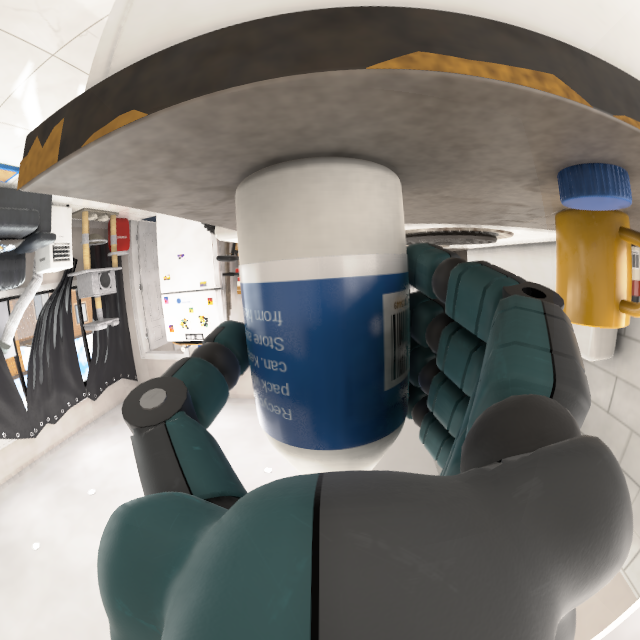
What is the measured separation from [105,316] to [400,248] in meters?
4.507

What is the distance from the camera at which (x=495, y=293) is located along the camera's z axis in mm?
92

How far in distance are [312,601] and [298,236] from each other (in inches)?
4.47

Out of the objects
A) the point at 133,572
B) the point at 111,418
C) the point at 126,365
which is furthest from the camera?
the point at 126,365

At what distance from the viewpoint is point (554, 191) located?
13.8 centimetres

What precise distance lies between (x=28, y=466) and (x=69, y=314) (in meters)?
1.916

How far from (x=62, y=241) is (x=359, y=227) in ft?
11.225

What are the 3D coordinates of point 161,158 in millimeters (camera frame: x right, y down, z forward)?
(-61, -62, 91)

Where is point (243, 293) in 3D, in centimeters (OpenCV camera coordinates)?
(-3.7, -1.3, 14.2)

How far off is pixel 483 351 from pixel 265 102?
116mm

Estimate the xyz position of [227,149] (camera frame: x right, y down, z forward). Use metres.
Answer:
(-0.035, -0.064, 0.096)

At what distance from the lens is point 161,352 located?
3.994 meters

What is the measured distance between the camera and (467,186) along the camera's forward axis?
0.515 feet

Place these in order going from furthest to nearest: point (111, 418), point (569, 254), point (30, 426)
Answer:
point (111, 418) → point (30, 426) → point (569, 254)

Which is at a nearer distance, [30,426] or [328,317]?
[328,317]

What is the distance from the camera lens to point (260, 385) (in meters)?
0.143

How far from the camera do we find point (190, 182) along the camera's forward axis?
0.128 m

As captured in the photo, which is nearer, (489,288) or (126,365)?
(489,288)

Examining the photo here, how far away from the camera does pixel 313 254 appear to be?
11.6 cm

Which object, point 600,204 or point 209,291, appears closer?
point 600,204

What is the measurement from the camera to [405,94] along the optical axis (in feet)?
0.206

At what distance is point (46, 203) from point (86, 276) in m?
1.245

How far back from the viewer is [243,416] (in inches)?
133.84
